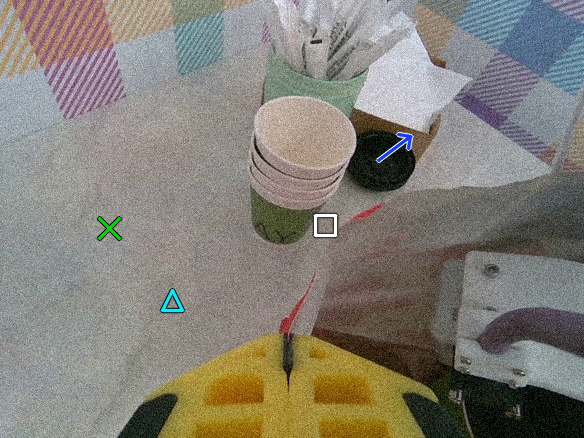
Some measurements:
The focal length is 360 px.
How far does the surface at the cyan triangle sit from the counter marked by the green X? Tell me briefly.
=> My estimate is 11.2 cm.
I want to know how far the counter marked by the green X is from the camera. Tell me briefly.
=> The camera is 39.3 cm from the counter marked by the green X.
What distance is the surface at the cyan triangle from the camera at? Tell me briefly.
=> Looks like 36.2 cm.
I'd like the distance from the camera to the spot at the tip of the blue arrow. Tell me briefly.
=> The depth is 49.2 cm.
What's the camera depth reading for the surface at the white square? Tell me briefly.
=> That's 44.4 cm.
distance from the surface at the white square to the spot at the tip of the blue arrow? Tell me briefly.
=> Close to 17.9 cm.
